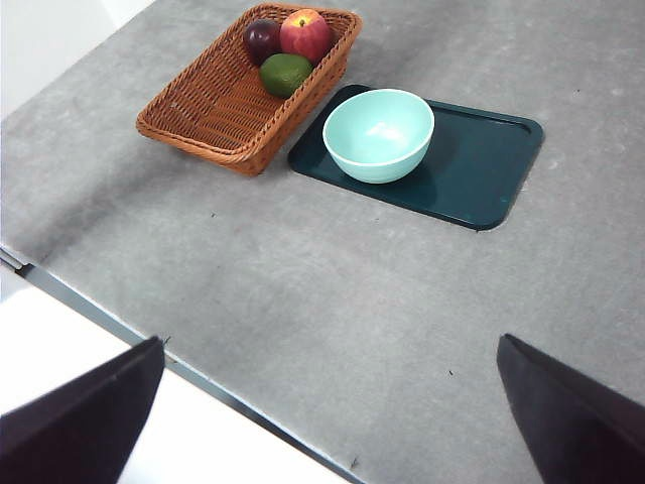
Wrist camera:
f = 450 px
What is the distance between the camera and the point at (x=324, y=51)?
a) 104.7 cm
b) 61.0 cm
b
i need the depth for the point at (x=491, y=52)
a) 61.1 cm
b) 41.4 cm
a
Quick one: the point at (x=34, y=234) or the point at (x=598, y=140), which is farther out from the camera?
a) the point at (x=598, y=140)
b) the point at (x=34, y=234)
b
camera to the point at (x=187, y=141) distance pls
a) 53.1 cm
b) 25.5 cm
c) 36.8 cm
a
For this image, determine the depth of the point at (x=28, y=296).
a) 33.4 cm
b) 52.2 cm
b
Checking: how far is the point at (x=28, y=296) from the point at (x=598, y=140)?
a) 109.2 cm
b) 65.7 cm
b
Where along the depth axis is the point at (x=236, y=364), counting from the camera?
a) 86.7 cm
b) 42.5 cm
b
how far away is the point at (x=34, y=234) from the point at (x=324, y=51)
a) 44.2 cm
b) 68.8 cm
a
